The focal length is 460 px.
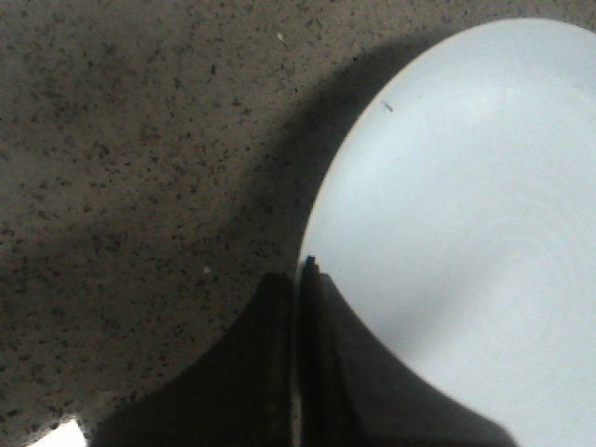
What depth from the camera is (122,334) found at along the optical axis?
144mm

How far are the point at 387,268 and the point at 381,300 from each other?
1.2 cm

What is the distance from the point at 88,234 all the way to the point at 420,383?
113 mm

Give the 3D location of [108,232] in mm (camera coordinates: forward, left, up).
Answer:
(146, 61, -9)

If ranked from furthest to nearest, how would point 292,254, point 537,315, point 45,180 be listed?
point 537,315 → point 292,254 → point 45,180

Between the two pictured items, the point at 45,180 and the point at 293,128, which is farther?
the point at 293,128

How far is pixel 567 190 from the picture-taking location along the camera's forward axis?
192 mm

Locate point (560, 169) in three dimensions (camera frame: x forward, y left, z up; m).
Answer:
(0.190, -0.108, 0.014)

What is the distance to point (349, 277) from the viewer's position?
0.515 ft

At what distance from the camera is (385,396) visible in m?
0.07

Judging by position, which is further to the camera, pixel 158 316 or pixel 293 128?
pixel 293 128

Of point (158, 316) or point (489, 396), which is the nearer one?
point (158, 316)

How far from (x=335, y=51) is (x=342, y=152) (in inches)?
1.81

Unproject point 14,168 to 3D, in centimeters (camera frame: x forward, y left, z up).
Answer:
(14.0, 8.7, 1.1)

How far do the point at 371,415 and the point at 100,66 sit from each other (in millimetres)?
137

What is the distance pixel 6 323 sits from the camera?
136 millimetres

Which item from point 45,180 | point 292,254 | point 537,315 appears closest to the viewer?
point 45,180

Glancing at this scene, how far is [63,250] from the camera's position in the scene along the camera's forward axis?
14.2cm

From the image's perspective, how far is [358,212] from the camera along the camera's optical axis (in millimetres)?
158

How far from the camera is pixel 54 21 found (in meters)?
0.15

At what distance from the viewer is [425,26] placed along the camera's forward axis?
0.622 ft

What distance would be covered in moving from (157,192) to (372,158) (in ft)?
0.24

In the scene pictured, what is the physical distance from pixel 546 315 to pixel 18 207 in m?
0.20
